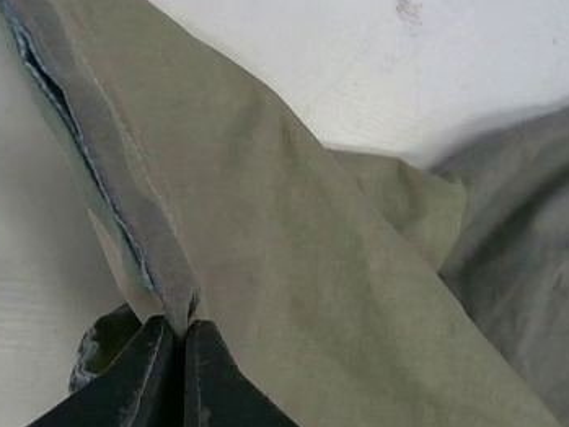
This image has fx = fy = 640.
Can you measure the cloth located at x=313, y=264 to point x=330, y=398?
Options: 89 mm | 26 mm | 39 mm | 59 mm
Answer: 59 mm
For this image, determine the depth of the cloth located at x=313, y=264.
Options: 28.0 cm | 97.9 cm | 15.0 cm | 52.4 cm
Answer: 28.0 cm
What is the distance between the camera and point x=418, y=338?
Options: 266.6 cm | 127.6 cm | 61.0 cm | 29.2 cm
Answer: 29.2 cm
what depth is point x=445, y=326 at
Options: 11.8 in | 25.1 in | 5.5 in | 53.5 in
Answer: 11.8 in
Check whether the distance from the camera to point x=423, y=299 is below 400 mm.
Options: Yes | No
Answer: Yes
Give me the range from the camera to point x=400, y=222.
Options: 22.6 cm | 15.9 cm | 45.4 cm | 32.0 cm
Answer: 32.0 cm
